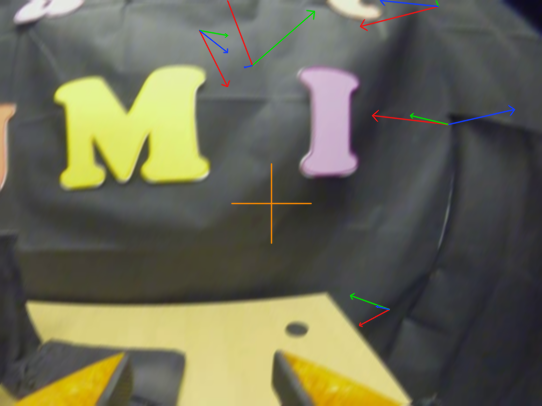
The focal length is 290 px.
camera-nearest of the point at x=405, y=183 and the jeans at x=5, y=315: The jeans at x=5, y=315.
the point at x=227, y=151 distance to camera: 59.9 cm.
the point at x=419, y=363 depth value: 79.3 cm.
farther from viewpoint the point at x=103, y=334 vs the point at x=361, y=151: The point at x=361, y=151.
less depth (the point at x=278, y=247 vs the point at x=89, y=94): The point at x=89, y=94.
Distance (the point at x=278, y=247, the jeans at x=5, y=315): 62.1 cm.
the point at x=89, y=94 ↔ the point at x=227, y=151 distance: 34.8 cm.
